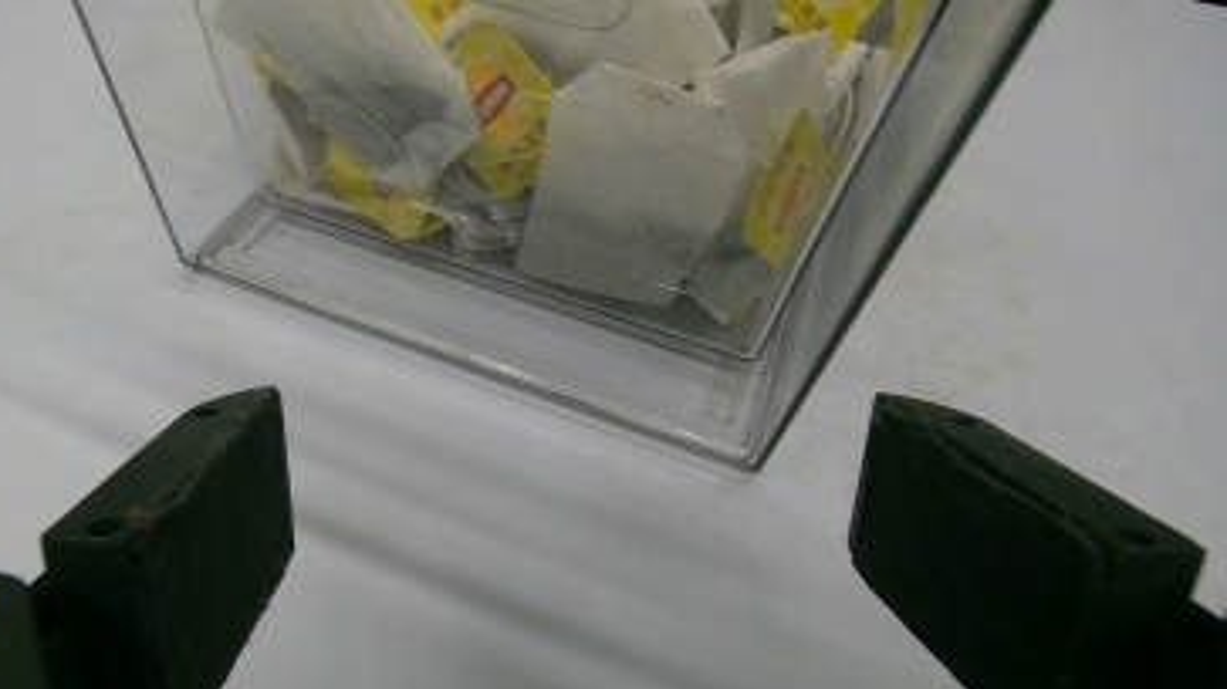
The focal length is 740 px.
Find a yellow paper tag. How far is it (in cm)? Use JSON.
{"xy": [512, 92], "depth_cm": 15.1}
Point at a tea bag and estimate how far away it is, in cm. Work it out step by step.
Location: (643, 167)
Edges: (547, 161), (720, 219)
Size in the image = √((720 - 547)² + (219 - 161)²) = 182 px
Physical size ≈ 3.8 cm
Distance = focal length × physical size / size in the image = 740 × 3.8 / 182 = 15.5 cm
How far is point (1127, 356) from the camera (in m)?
0.19
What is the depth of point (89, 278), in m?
0.19
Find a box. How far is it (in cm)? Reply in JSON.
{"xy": [691, 379], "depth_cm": 17.9}
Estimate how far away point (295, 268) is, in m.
0.20
